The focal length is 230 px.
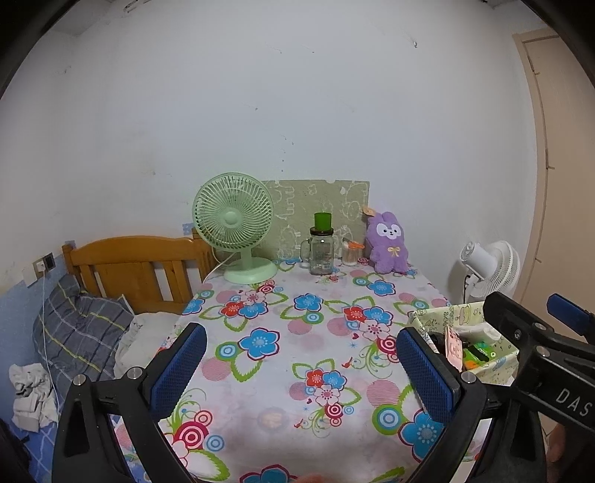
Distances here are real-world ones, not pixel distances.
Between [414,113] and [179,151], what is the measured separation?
0.870 meters

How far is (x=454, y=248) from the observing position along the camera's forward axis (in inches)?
33.16

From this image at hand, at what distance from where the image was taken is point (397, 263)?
2.271 feet

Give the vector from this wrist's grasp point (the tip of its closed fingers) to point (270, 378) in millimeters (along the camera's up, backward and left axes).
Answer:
(-166, -219, 50)

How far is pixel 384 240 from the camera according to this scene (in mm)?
705

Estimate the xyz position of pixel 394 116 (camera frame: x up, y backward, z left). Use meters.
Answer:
(0.511, -0.649, -0.337)

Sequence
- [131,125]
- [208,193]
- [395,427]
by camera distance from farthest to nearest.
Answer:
[131,125] > [208,193] > [395,427]

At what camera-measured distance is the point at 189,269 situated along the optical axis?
831 mm

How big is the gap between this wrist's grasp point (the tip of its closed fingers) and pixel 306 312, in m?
0.411

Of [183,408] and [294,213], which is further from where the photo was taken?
[294,213]

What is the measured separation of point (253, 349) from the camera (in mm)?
413

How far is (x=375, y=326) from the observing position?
469 millimetres

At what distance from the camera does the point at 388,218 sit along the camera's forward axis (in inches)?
29.56

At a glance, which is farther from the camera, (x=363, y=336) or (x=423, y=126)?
(x=423, y=126)

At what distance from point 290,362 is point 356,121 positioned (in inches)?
29.26

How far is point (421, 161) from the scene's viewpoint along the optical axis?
71.2cm

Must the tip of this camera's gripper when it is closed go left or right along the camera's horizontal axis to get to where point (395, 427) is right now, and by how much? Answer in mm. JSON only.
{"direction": "right", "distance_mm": 137}

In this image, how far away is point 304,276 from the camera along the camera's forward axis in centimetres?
70.2

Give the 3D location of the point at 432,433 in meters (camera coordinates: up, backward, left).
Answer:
(-0.250, -0.215, -0.190)

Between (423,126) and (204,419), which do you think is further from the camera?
(423,126)

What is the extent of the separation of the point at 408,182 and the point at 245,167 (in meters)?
0.582

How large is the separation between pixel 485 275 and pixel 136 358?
120.6 centimetres

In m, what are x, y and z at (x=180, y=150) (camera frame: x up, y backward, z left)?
(0.390, -0.671, 0.425)

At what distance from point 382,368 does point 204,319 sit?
1.317 feet

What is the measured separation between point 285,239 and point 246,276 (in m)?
0.215

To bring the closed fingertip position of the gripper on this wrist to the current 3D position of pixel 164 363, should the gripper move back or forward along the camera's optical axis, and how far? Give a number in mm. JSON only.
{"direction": "back", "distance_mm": 57}

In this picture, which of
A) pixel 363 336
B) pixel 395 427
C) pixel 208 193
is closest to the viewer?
pixel 395 427
